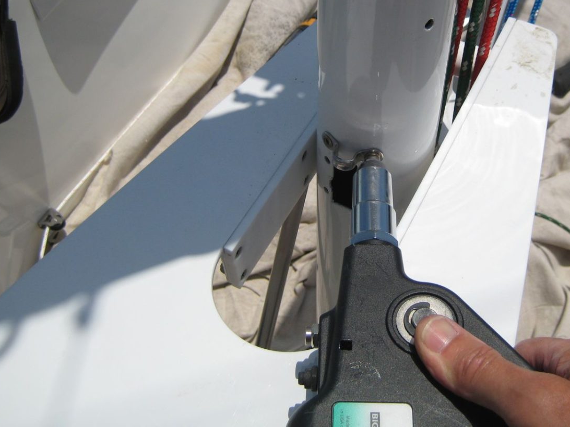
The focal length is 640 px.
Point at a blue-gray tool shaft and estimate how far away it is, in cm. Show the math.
Pixel: (373, 205)
Edges: (370, 161), (374, 239)
Apparent size = √((374 − 370)² + (239 − 161)²) = 78 px
True size ≈ 5.9 cm
Depth = focal length × true size / apparent size = 640 × 5.9 / 78 = 48.4 cm
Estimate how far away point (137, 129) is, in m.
0.954
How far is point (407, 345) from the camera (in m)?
0.403
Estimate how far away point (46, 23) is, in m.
0.764
